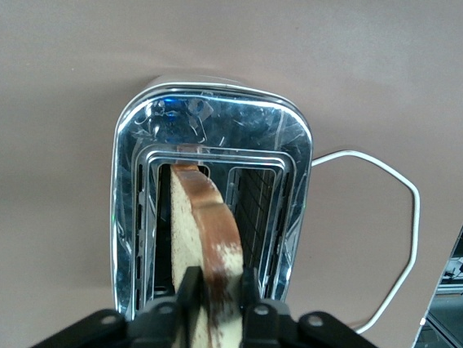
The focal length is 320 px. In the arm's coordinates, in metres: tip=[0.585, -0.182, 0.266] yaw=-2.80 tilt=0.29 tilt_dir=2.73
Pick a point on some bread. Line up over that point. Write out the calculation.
Bread: at (209, 236)
Going straight down, the gripper lands at: (223, 286)
Error right in the picture ≈ -0.006 m
Error up in the picture ≈ 0.028 m
Picture right, in the arm's axes = (cos(yaw), sin(yaw)) = (cos(-2.80), sin(-2.80)) = (-0.942, -0.335)
Picture up, in the arm's axes = (-sin(yaw), cos(yaw)) = (0.335, -0.942)
Move = error right × picture right + error up × picture up = -0.006 × (-0.942, -0.335) + 0.028 × (0.335, -0.942) = (0.015, -0.024) m
Target = tip + move = (0.585, -0.182) + (0.015, -0.024) = (0.600, -0.206) m
Distance to move = √(0.015² + (-0.024)²) = 0.028 m
Lined up to begin with (within 0.02 m)? 0.028 ≥ 0.02, so no
